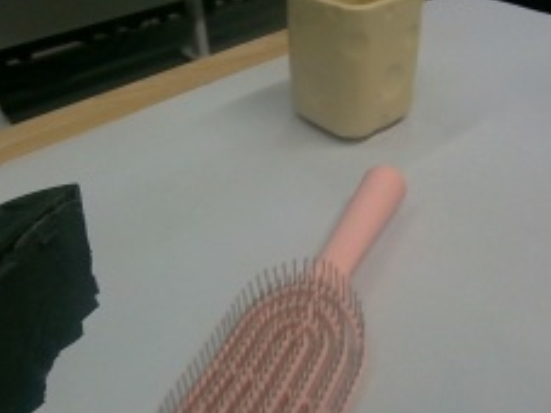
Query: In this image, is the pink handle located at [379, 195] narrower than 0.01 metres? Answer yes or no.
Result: no
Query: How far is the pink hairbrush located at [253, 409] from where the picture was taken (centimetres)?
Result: 23.1
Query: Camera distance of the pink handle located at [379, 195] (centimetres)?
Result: 32.8
